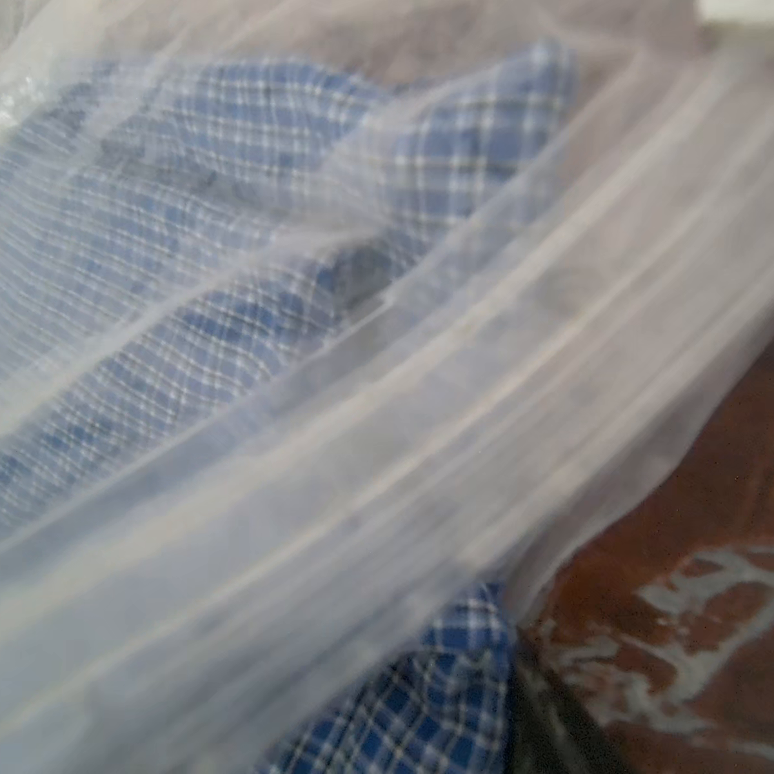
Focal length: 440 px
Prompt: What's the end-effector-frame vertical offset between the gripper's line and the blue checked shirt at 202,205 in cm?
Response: 7.8 centimetres up.

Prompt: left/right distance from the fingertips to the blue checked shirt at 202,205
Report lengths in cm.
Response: 3.8 centimetres left.

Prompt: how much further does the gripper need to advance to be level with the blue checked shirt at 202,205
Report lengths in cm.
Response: 4.5 centimetres.

